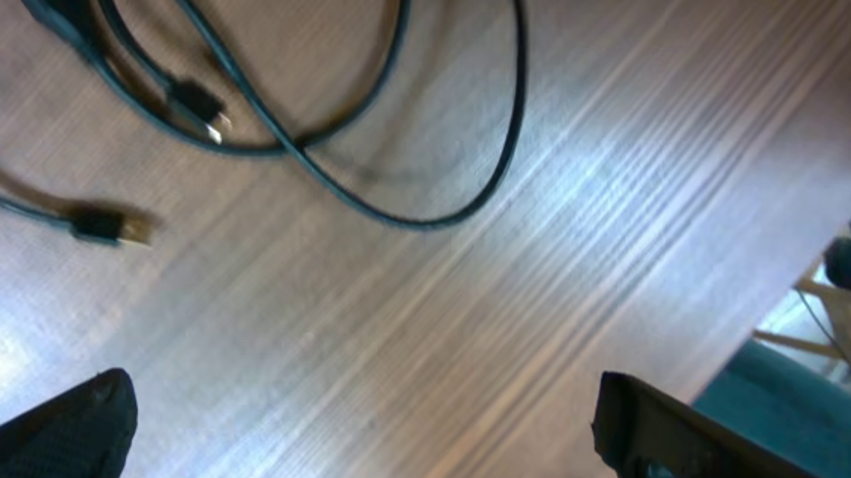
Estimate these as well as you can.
<question>So, are my fingers currently right of the small connector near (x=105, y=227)? True or false?</question>
<answer>True</answer>
<question>Would advancing the gripper 7 cm along its pointing direction carry the fingertips beyond the point level with the small connector? True or false?</question>
<answer>False</answer>
